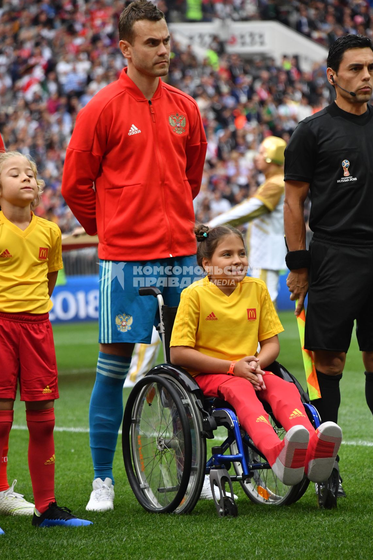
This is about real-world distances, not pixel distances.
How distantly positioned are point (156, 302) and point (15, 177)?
1.11 metres

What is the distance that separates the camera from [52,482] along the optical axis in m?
7.46

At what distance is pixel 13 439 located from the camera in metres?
12.6

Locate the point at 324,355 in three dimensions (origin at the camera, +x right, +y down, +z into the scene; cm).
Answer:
(65, 35, 809)

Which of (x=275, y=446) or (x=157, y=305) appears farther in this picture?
(x=157, y=305)

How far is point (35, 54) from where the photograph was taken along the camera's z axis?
1629 inches

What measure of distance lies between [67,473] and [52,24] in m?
35.4

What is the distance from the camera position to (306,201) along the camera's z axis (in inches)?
1457

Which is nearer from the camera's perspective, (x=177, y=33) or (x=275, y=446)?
(x=275, y=446)

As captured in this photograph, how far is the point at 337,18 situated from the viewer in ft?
173

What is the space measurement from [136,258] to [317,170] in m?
0.93

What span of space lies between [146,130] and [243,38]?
4411 centimetres

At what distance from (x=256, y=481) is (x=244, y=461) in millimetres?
1134

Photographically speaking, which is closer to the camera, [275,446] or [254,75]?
[275,446]

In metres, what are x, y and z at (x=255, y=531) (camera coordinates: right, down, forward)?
(0.26, 0.95, 6.53)

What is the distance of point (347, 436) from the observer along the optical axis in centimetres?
1133

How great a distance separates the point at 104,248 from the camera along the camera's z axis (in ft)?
26.8

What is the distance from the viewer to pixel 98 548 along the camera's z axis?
6360 millimetres

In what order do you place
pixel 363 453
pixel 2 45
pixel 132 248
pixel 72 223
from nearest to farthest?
pixel 132 248 → pixel 363 453 → pixel 72 223 → pixel 2 45

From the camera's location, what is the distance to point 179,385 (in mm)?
7364

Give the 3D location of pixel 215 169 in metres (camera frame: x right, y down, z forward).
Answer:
(0.65, -2.44, 37.97)

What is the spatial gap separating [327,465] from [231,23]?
45.9 m

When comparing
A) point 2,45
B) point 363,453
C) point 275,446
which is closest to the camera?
point 275,446
